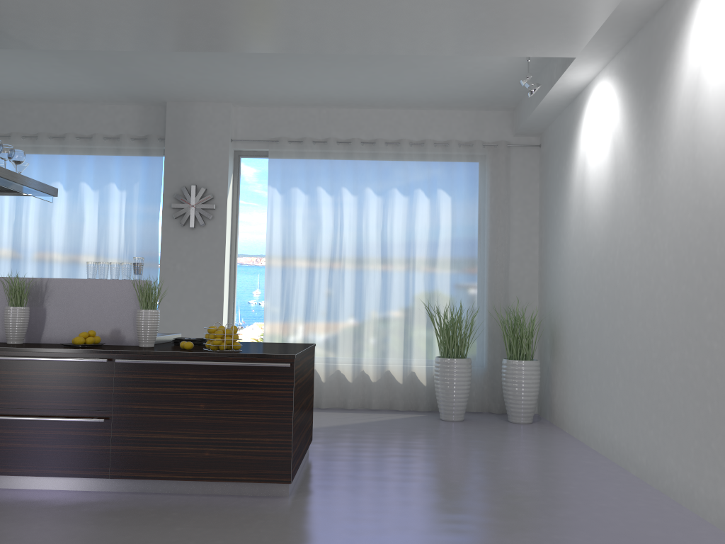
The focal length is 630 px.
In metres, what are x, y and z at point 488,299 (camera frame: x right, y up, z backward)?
(1.44, -0.31, -7.22)

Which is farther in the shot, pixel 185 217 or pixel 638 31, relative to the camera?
pixel 185 217

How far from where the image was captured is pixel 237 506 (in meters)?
3.58

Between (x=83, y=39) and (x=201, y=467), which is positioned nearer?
(x=201, y=467)

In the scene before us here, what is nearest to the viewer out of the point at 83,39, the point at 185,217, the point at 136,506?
the point at 136,506

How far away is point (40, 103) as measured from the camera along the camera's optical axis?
24.6 ft

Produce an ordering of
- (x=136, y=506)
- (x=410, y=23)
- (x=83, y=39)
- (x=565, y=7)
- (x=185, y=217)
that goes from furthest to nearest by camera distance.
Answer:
(x=185, y=217) > (x=83, y=39) > (x=410, y=23) > (x=565, y=7) > (x=136, y=506)

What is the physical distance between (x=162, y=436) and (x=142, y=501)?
372mm

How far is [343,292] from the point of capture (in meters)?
7.23

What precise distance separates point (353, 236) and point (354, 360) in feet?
4.64

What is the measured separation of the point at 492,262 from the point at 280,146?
280 cm

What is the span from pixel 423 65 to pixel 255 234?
2.80 meters

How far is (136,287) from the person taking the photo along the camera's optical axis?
4.29m

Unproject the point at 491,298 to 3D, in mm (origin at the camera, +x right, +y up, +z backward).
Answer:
(1472, -304, -7193)

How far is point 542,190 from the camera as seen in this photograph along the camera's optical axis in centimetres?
713

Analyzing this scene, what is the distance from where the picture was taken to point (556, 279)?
650 cm

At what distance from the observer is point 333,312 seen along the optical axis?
7197mm

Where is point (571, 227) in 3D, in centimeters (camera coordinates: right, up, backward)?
(201, 43, -607)

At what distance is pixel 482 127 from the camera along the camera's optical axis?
7368 mm

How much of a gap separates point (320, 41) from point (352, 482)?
326cm

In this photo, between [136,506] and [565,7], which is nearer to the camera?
[136,506]

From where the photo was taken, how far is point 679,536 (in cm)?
324

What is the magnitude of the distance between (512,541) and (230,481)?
65.0 inches
